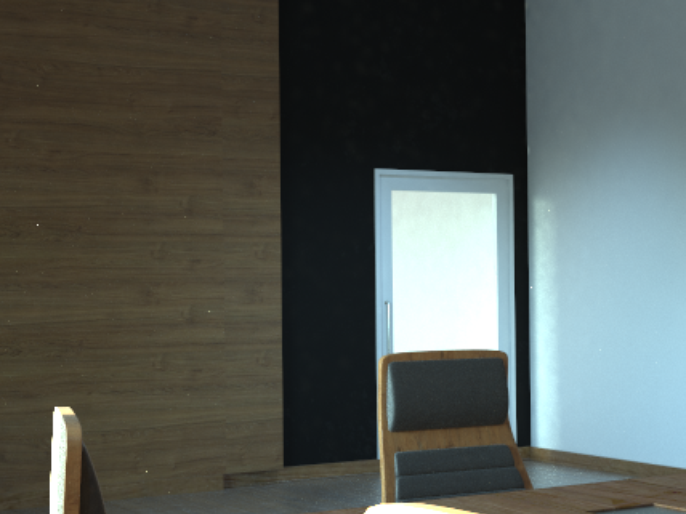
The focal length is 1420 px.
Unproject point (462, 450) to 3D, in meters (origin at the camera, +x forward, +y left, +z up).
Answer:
(3.79, -0.32, -0.52)

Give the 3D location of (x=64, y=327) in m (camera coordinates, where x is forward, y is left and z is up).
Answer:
(8.92, 1.71, -0.44)

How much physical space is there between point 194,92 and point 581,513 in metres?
6.70

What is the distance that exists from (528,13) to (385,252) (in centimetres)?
222

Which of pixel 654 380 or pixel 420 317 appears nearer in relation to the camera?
pixel 654 380

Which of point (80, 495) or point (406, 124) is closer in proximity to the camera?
point (80, 495)

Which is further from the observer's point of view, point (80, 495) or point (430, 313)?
point (430, 313)

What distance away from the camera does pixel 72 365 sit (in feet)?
29.3

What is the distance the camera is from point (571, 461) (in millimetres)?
10220

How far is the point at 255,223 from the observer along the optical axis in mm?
9558

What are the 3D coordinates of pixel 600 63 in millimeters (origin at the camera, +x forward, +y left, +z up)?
(9991, -1827, 1377)

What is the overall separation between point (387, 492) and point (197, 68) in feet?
20.0

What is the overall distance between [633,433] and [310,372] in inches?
89.4

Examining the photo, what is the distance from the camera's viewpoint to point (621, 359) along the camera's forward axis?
9.78 metres

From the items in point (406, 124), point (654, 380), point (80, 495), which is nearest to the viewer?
point (80, 495)

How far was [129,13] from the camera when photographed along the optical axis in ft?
30.1

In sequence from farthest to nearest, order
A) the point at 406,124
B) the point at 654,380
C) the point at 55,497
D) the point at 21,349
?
the point at 406,124 > the point at 654,380 > the point at 21,349 > the point at 55,497

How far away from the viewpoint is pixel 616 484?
3480 mm

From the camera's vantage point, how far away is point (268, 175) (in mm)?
9613

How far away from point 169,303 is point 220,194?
0.80m

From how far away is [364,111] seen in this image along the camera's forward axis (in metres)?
10.1

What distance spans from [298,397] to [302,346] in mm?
352

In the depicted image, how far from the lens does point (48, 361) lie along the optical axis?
8.87 metres
